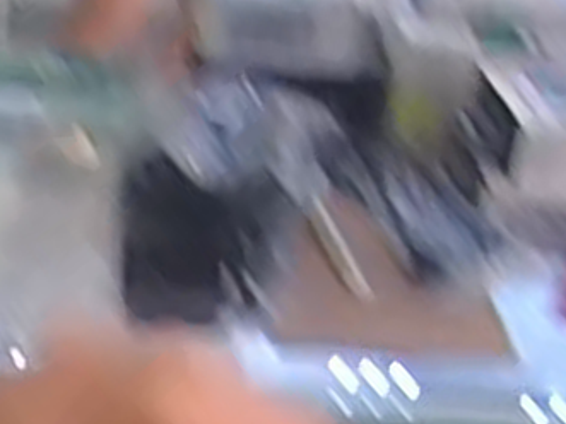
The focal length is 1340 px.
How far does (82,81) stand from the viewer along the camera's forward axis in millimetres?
809

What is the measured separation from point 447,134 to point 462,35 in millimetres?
56

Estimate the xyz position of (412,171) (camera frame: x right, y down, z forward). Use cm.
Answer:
(6.8, -2.1, 70.3)

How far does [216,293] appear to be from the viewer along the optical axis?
556mm

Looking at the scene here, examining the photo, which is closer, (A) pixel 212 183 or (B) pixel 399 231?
(A) pixel 212 183

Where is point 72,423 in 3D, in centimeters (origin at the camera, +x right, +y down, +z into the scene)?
(-4.4, 4.4, 28.4)

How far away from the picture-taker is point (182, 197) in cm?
56.2

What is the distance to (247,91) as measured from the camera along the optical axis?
0.634 metres

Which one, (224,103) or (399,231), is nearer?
(224,103)

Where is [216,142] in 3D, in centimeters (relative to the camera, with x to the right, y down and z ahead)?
(-2.9, -3.0, 58.0)

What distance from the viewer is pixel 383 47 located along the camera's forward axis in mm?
758

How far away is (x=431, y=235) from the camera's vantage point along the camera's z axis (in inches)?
26.21

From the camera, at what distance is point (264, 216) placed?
573 millimetres

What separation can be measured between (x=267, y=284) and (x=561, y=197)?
0.175 meters

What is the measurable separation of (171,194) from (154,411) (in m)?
0.281

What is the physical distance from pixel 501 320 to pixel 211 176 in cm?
15.8

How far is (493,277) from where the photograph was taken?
636 millimetres

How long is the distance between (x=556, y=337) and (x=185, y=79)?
0.248m

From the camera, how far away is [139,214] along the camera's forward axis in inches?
21.79

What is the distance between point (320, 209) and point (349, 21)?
117 millimetres
